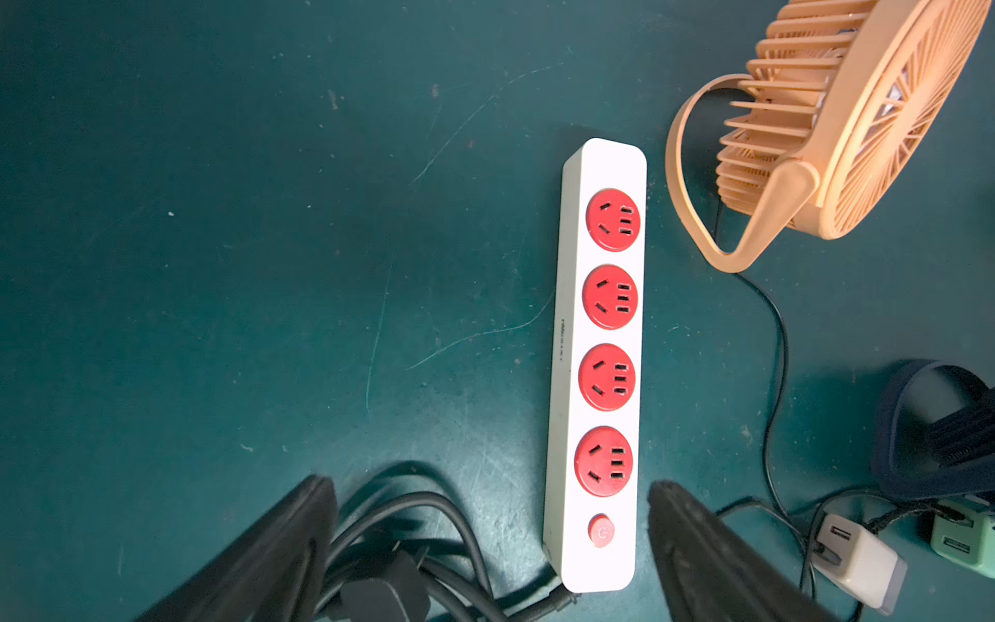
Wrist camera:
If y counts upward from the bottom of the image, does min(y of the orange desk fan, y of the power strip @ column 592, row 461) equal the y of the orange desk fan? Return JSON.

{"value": "no"}

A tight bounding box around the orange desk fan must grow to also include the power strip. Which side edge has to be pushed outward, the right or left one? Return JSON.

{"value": "left"}

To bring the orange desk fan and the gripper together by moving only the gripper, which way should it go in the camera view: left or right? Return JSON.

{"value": "right"}

